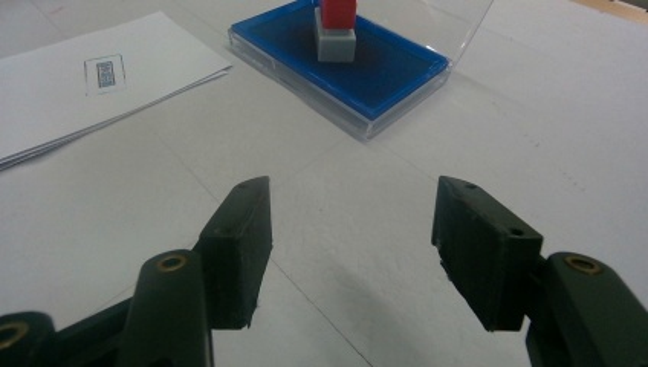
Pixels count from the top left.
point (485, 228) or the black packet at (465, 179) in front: Not in frame
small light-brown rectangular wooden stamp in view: False
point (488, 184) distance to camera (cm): 18.2
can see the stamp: True
